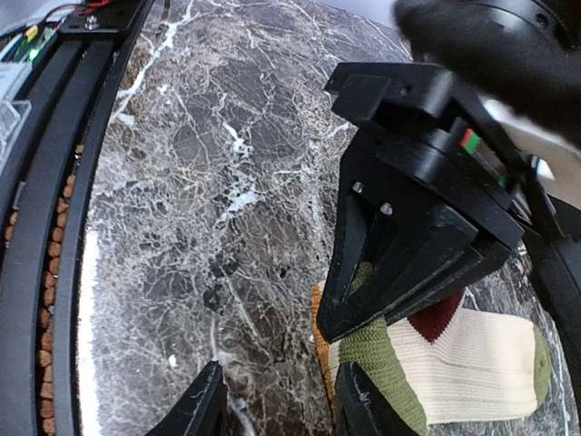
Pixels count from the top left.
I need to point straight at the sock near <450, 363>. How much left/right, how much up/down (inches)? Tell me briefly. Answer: Translate 3.8 in right and 2.0 in down.
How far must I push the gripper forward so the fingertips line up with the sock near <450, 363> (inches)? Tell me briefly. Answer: Close to 1.4 in.
